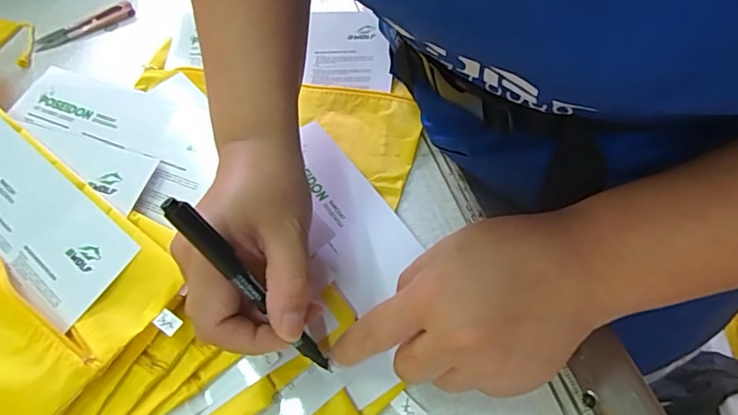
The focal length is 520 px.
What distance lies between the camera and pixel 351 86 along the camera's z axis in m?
0.439

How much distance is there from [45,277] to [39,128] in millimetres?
139

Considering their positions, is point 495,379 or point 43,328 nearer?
point 495,379

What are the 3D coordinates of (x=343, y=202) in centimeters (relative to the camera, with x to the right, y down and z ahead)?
(-1.7, -0.3, 35.5)

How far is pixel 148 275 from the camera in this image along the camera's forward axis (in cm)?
30.5

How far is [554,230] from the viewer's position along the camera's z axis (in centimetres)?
24.6

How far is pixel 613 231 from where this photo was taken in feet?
0.774

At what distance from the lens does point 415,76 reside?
33.8 centimetres

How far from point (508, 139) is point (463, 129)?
0.030 metres

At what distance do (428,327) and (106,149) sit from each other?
26.8 cm

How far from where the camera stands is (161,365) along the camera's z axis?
0.949ft

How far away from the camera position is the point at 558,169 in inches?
12.24

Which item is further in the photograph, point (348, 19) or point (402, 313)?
point (348, 19)

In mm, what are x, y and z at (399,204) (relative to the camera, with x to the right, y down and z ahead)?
(22, -2, 364)

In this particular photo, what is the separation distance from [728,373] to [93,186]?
79.8 cm

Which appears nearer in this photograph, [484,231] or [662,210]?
[662,210]

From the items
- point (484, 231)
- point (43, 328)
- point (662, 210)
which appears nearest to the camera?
point (662, 210)

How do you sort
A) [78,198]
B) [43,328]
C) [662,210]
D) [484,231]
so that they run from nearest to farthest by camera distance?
[662,210], [484,231], [43,328], [78,198]

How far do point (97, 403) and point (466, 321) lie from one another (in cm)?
20.5

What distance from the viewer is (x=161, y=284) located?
0.985 feet

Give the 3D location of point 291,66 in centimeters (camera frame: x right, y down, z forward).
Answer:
(-4.6, -8.3, 30.8)

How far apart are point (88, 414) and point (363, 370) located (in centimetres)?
14.9

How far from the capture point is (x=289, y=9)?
30.7 centimetres
